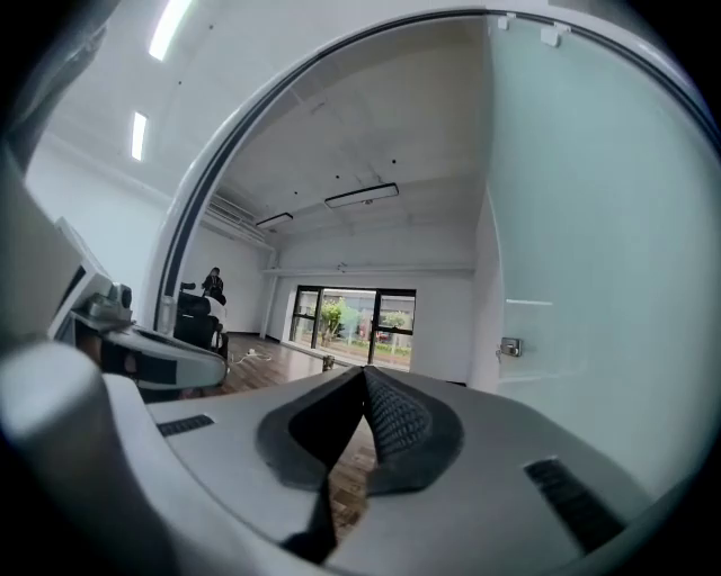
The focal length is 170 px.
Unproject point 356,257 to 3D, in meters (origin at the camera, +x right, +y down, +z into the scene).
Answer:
(-0.114, -0.622, 3.843)

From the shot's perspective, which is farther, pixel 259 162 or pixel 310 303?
pixel 310 303

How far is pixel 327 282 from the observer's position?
4.405 m

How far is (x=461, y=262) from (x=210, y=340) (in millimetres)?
3670

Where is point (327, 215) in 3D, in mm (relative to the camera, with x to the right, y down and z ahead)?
(-812, -1633, 3824)

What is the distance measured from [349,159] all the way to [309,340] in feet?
14.048

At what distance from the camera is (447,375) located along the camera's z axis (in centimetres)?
263.4

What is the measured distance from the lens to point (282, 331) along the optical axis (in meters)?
4.546

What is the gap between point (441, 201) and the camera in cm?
277.1

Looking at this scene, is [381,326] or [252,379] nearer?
[252,379]

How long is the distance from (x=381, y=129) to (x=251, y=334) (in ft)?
19.275

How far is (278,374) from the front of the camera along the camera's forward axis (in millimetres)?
2355

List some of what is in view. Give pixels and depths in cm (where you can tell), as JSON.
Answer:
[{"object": "handle", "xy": [512, 349], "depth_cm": 55.7}, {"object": "door", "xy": [598, 258]}]

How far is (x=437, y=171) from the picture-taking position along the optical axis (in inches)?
84.91

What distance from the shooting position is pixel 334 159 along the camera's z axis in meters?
2.279

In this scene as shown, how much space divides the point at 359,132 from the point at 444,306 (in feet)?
10.025

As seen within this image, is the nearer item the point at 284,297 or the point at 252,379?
the point at 252,379

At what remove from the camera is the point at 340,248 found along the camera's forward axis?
13.500 ft
